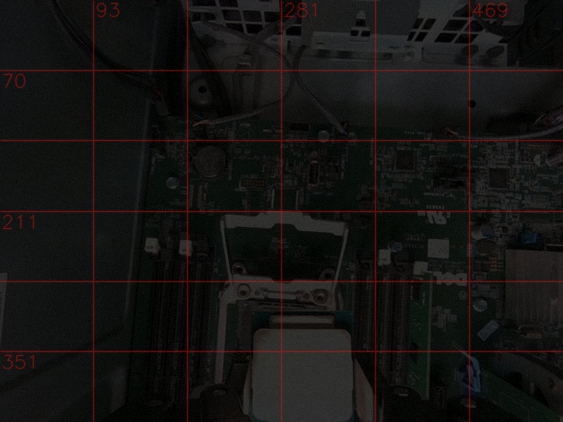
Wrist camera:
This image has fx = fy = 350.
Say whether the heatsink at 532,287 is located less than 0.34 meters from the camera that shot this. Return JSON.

{"result": true}

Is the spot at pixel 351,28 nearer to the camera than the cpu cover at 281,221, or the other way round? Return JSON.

{"result": "spot at pixel 351,28"}

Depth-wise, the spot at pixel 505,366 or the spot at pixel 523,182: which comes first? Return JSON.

{"result": "spot at pixel 505,366"}

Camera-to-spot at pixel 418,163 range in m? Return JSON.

{"result_m": 0.22}

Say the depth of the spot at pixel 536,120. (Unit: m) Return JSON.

{"result_m": 0.23}

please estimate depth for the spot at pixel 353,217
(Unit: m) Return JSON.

{"result_m": 0.22}

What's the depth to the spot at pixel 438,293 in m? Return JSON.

{"result_m": 0.21}

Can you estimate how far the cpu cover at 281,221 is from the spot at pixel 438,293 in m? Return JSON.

{"result_m": 0.12}

